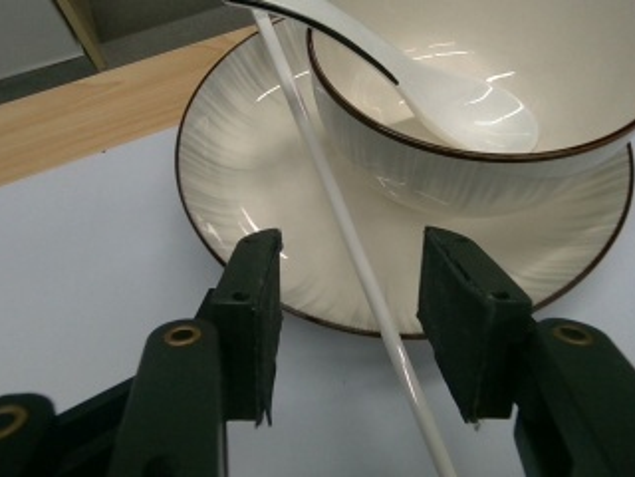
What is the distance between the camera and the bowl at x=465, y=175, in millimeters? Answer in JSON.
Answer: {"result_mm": 121}
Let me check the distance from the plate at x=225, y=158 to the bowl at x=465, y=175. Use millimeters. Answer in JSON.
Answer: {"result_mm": 111}
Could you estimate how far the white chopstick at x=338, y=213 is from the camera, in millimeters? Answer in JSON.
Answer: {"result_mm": 178}
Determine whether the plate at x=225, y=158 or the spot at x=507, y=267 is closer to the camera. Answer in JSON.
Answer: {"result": "spot at x=507, y=267"}
